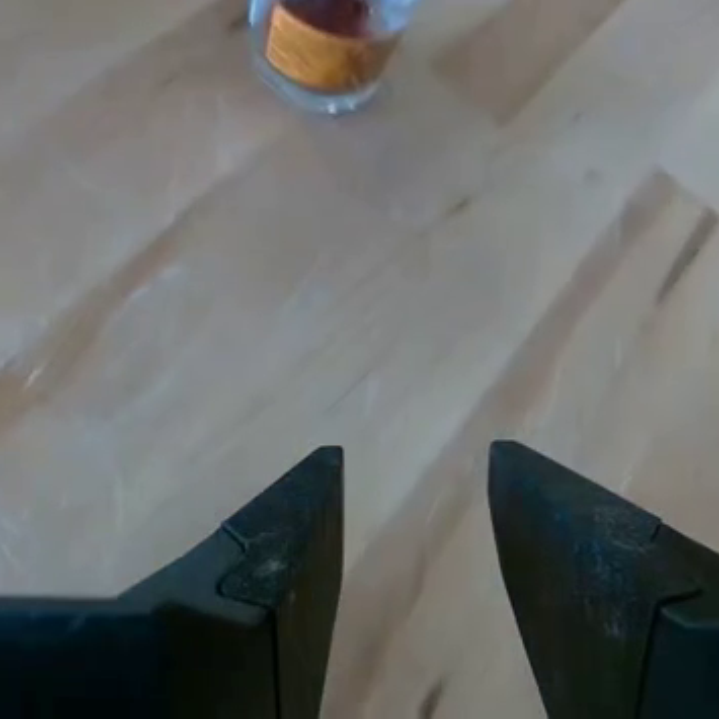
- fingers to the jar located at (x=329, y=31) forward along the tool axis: 7.8 centimeters
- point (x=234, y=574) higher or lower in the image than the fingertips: Lower
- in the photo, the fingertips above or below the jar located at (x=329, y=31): Below
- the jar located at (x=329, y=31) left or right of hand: Left
